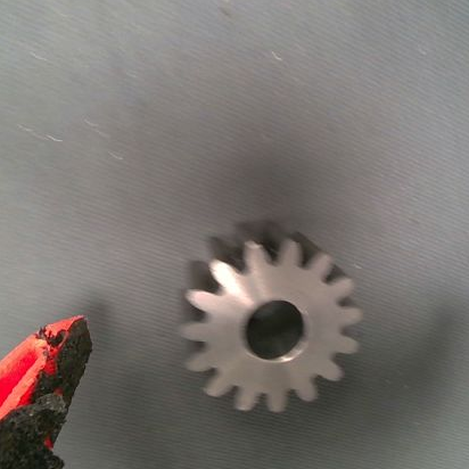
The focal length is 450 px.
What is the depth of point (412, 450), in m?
0.155
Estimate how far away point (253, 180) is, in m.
0.123
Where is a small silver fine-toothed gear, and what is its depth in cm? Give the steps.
Position in the image: (265, 282)
Edges: (192, 322), (344, 327)
Apparent size = √((344 − 192)² + (327 − 322)²) = 152 px
Actual size ≈ 3.8 cm
Depth = focal length × actual size / apparent size = 450 × 3.8 / 152 = 11.2 cm
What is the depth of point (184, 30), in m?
0.111
